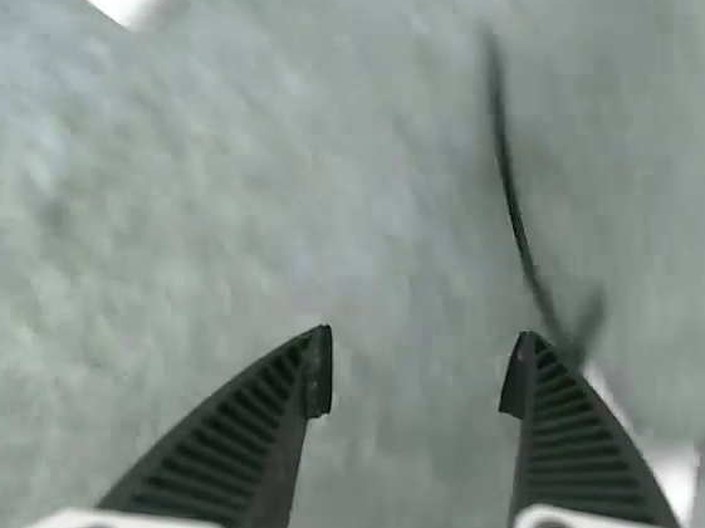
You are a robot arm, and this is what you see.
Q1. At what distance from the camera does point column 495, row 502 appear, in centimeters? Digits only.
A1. 23.5

